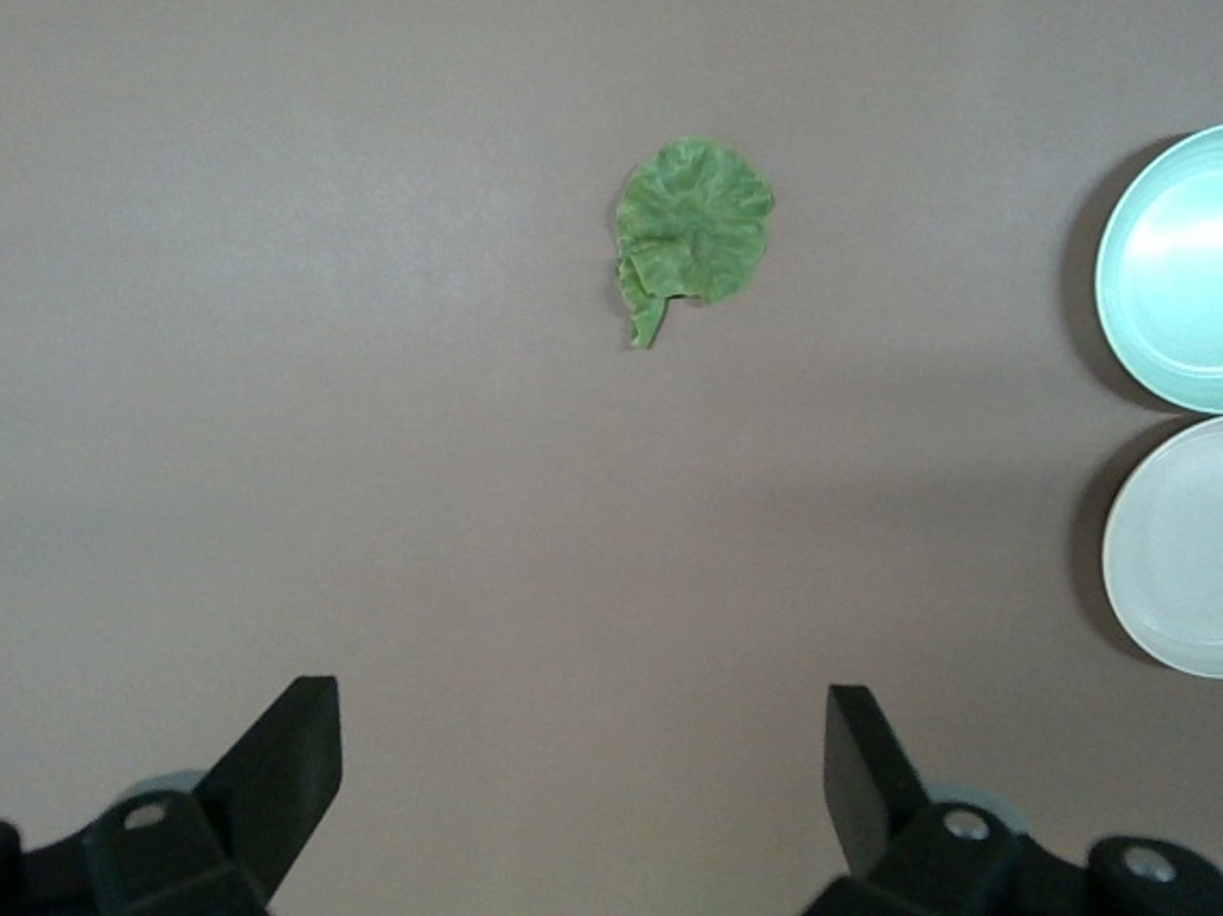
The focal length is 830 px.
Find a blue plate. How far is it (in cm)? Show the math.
Location: (1206, 253)
Opposite edges: (1203, 133), (1203, 411)
Apparent size = 411 - 133 = 278 px
Real size ≈ 19.0 cm
Distance from the camera = focal length × real size / apparent size = 830 × 19.0 / 278 = 56.7 cm
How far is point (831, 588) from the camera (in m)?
0.623
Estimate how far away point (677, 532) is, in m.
0.619
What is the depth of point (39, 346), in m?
0.607
